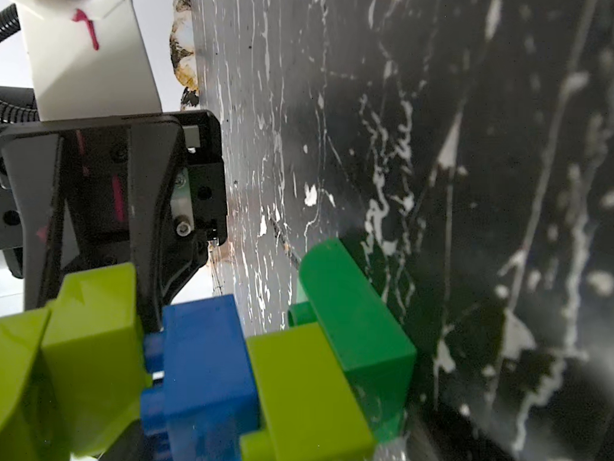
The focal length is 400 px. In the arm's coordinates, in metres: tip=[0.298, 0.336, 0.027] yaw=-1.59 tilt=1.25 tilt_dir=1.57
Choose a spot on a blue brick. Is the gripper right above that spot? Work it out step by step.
Blue brick: at (200, 410)
Where the gripper would land: (386, 408)
Error right in the picture ~ 0.001 m
Error up in the picture ~ 0.017 m
Picture right, in the arm's axes = (cos(yaw), sin(yaw)) = (cos(-1.59), sin(-1.59)) = (-0.019, -1.000)
Picture up, in the arm's axes = (-sin(yaw), cos(yaw)) = (1.000, -0.019)
Move = error right * picture right + error up * picture up = 0.001 * (-0.019, -1.000) + 0.017 * (1.000, -0.019) = (0.017, -0.001) m
New position = tip + move = (0.298, 0.336) + (0.017, -0.001) = (0.315, 0.335) m
Length of the move = sqrt(0.017**2 + (-0.001)**2) = 0.017 m
Lined up (within 0.02 m)? 0.017 < 0.02, so yes
